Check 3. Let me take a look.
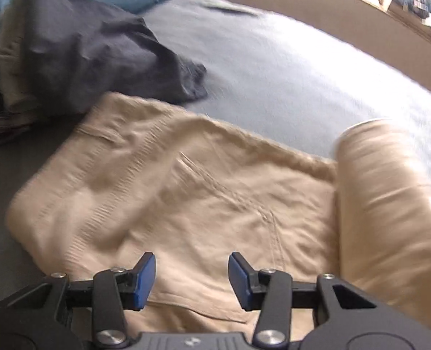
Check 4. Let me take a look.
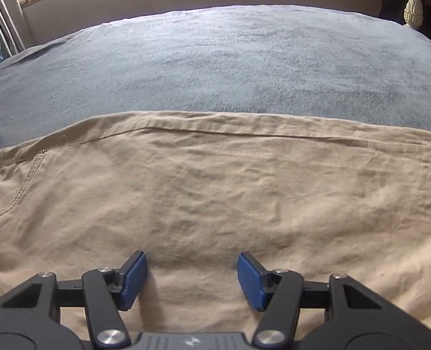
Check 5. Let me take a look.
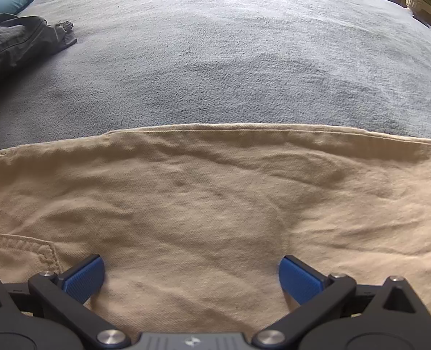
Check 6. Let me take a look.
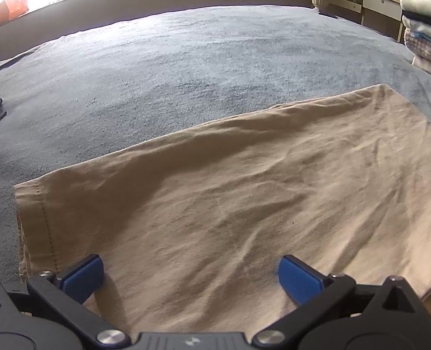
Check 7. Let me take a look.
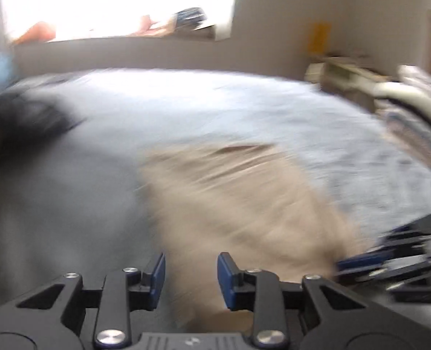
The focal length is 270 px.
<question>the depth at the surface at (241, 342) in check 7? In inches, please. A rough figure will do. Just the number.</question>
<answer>2</answer>
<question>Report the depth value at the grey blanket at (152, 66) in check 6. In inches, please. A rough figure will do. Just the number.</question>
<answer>15</answer>
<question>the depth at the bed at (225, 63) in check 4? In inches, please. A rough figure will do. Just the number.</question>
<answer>13</answer>
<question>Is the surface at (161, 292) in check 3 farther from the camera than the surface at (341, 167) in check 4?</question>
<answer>nope</answer>
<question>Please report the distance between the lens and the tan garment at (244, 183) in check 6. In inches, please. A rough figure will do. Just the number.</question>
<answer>7</answer>
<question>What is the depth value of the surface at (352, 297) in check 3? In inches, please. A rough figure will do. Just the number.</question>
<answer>3</answer>
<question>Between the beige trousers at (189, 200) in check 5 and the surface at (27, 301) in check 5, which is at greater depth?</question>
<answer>beige trousers at (189, 200) in check 5</answer>
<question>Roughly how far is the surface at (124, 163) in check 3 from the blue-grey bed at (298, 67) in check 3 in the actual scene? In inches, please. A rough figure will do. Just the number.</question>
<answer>16</answer>
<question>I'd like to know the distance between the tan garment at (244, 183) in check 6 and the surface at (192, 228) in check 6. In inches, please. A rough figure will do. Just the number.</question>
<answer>2</answer>
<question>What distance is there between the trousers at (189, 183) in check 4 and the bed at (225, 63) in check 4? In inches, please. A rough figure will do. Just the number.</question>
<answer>8</answer>
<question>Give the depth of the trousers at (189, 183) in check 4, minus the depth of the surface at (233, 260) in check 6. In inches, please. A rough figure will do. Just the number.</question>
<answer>2</answer>
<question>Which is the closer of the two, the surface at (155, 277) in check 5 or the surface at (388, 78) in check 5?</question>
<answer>surface at (155, 277) in check 5</answer>
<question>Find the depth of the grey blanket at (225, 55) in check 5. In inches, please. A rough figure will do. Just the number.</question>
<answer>11</answer>
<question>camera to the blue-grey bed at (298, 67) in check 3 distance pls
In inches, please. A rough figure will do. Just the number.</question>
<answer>19</answer>
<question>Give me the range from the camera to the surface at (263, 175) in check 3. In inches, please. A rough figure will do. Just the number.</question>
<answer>11</answer>
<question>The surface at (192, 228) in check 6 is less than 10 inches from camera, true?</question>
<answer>yep</answer>
